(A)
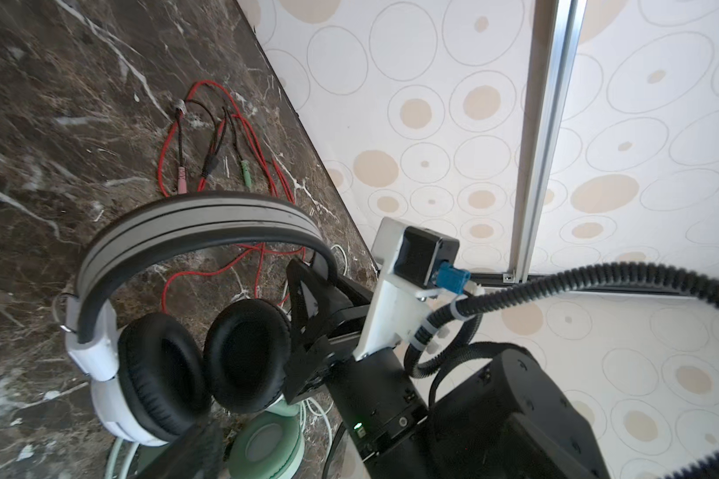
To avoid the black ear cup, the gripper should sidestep right.
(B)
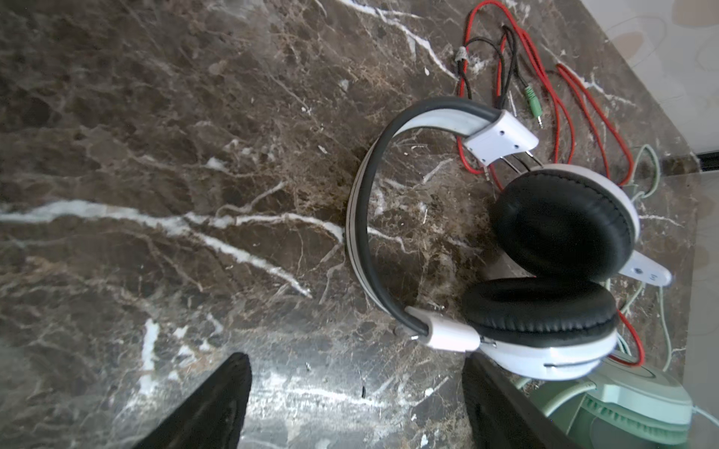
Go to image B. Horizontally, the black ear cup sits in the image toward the right.
